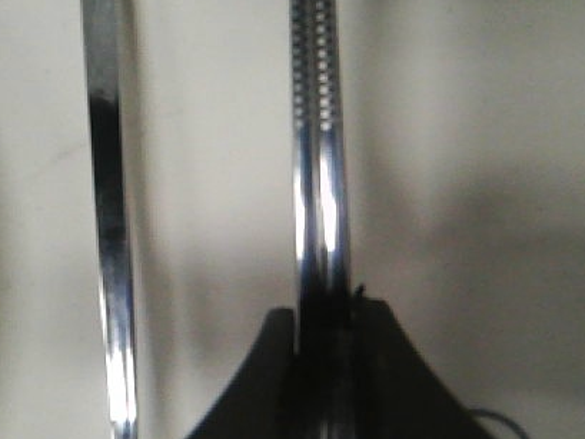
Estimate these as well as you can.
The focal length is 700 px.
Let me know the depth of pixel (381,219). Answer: about 14.4 centimeters
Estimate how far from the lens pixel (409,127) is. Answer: about 14.1 centimeters
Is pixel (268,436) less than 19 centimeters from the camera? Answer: yes
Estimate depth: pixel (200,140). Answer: about 14.9 centimeters
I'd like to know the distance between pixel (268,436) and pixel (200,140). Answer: about 8.3 centimeters
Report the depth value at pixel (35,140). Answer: about 15.7 centimeters
